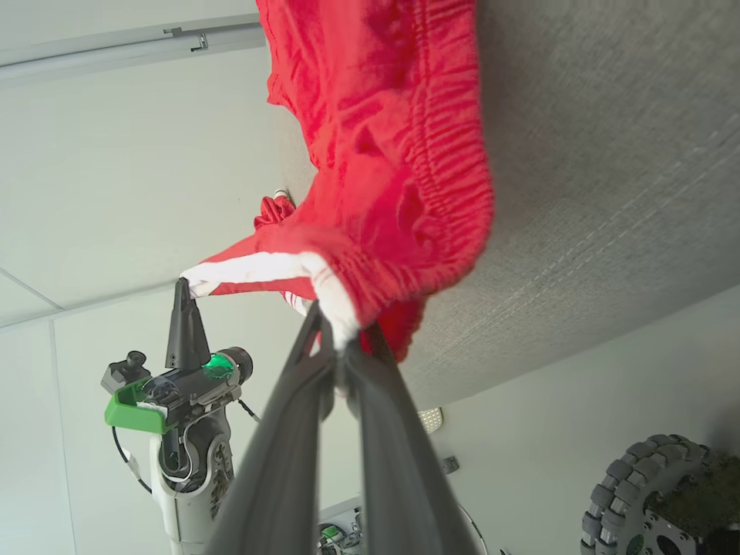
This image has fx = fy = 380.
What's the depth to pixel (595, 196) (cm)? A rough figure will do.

16 cm

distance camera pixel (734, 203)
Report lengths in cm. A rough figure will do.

14 cm

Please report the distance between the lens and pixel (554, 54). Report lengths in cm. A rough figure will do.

13 cm

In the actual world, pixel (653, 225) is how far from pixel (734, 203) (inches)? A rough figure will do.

1 in

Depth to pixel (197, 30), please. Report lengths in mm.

686 mm

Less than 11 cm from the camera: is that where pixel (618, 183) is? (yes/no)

no

